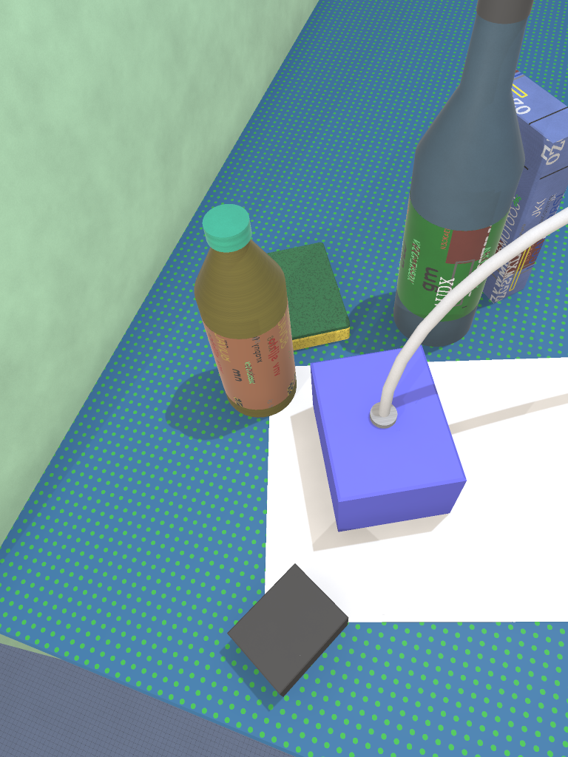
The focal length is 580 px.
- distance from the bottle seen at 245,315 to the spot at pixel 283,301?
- Between the bottle seen at 245,315 and the spot at pixel 283,301, the distance is 0.034 m.
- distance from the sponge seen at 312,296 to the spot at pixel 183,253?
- Between the sponge seen at 312,296 and the spot at pixel 183,253, the distance is 0.169 m.
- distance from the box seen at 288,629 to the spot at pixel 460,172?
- Between the box seen at 288,629 and the spot at pixel 460,172, the distance is 0.332 m.
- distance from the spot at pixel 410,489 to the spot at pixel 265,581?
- Between the spot at pixel 410,489 and the spot at pixel 265,581, the distance is 0.138 m.
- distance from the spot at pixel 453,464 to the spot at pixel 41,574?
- Between the spot at pixel 453,464 and the spot at pixel 41,574, the distance is 0.335 m.
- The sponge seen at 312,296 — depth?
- The camera is separated from the sponge seen at 312,296 by 0.565 m.
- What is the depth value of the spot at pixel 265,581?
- Along the camera's viewing axis, the spot at pixel 265,581 is 0.452 m out.
